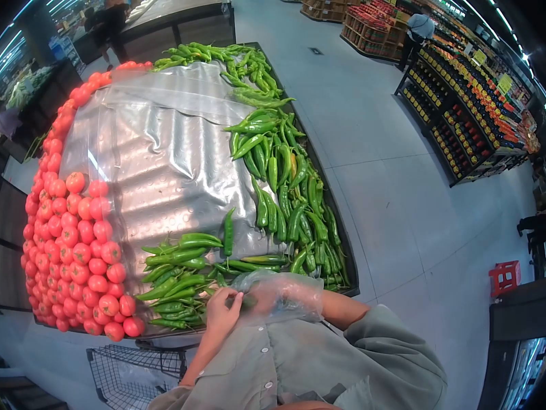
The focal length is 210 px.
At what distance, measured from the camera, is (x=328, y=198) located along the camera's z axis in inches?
29.00

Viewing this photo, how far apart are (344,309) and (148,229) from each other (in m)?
0.562

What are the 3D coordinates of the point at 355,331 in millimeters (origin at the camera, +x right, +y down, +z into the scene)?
(170, 249, 344)

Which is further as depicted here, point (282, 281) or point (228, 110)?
point (228, 110)

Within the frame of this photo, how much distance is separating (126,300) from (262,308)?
41.3cm

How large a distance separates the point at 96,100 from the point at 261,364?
2.813ft

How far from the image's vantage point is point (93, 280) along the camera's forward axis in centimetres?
42.1

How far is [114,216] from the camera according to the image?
50.8 cm

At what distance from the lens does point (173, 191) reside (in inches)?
21.64

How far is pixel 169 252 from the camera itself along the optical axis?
505 mm

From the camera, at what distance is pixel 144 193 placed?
21.08 inches

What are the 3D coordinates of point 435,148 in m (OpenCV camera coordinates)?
(2.099, -0.744, 2.041)

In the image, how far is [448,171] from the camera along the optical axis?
191.5 cm

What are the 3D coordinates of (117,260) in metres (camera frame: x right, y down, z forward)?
(-0.460, 0.160, 0.484)

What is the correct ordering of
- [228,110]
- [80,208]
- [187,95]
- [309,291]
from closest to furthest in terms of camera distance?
[309,291] < [80,208] < [187,95] < [228,110]

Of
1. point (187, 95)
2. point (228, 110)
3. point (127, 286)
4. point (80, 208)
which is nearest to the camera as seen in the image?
point (80, 208)

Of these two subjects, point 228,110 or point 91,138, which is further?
point 228,110

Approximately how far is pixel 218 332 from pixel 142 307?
342mm

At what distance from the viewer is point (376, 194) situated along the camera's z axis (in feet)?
5.864

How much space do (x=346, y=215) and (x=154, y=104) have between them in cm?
165.3

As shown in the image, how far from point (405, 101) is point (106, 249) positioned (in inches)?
138.74

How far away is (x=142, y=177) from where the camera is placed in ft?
1.735
